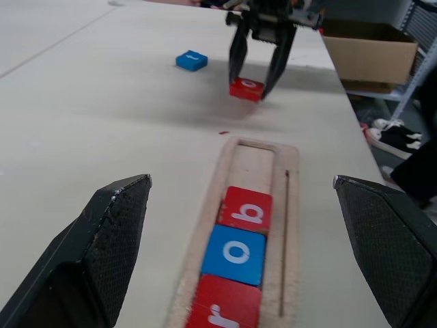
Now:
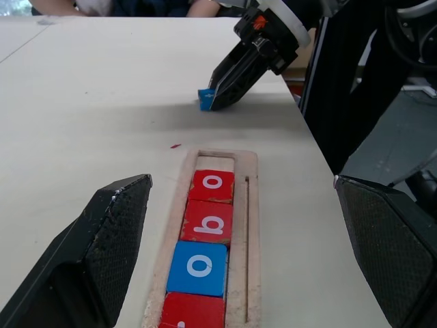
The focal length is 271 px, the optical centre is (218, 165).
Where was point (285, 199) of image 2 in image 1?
[326, 199]
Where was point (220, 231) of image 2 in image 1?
[259, 221]
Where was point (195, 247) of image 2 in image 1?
[233, 233]
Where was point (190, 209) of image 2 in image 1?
[229, 195]
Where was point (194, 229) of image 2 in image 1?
[233, 215]
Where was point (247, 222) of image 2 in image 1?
[286, 216]
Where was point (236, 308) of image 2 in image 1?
[271, 300]
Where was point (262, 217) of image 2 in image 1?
[301, 213]
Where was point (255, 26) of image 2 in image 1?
moved
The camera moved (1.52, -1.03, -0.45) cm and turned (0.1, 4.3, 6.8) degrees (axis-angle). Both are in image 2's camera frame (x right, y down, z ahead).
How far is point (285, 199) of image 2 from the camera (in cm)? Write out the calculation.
In image 1: (326, 199)
Lens distortion: small
Without the rotation = (326, 199) rotated by (-0.1, -4.3, -6.8) degrees = (306, 187)
Shift in x = 306 - 285 = 21 px
Pixels from centre = 306 - 218 = 88 px
Depth = (focal length * move right - pixels from centre * move ahead) / shift = (271 * 1.52 - 88 * (-0.45)) / 21 = (411.92 - (-39.6)) / 21 = 451.52 / 21 = 21.5 cm
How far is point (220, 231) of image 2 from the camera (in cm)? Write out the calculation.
In image 1: (259, 221)
Lens distortion: small
Without the rotation = (259, 221) rotated by (-0.1, -4.3, -6.8) degrees = (245, 217)
Shift in x = 245 - 220 = 25 px
Pixels from centre = 245 - 218 = 27 px
Depth = (focal length * move right - pixels from centre * move ahead) / shift = (271 * 1.52 - 27 * (-0.45)) / 25 = (411.92 - (-12.15)) / 25 = 424.07 / 25 = 17.0 cm
